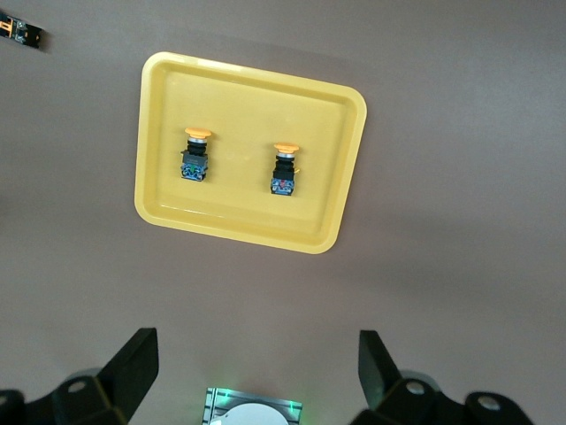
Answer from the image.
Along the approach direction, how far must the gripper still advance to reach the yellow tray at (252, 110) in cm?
Around 39 centimeters forward.

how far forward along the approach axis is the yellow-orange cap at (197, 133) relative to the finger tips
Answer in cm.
About 38 centimeters.

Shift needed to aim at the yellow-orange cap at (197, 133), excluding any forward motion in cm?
Needs 12 centimeters left and 14 centimeters up to point at the yellow-orange cap at (197, 133).

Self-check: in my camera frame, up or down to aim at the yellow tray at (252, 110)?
The gripper should go up.

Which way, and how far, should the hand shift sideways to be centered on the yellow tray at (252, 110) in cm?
Should be 4 centimeters left.

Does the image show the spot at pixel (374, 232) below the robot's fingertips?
No.

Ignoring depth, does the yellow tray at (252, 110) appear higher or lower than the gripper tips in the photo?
The yellow tray at (252, 110) is higher in the photo.

